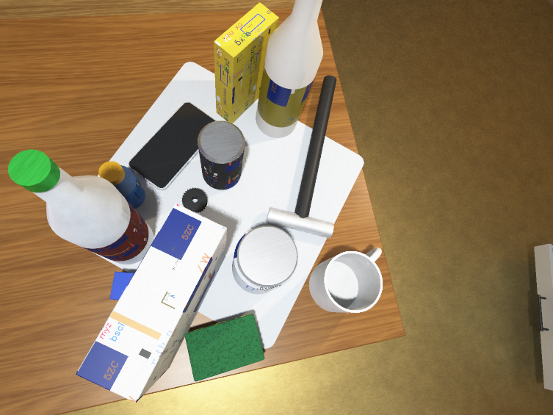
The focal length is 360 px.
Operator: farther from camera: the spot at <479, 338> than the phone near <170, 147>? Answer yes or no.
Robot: yes
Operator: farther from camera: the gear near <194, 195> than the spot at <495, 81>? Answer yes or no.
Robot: no
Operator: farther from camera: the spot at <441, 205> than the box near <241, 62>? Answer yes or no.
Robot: yes
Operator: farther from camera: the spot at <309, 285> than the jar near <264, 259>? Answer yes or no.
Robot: yes
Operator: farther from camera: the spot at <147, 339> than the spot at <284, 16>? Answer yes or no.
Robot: no
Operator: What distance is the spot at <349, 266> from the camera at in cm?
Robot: roughly 59.6 cm
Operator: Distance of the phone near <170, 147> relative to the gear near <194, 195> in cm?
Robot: roughly 9.8 cm
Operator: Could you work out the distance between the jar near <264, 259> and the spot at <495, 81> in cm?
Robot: roughly 203.7 cm
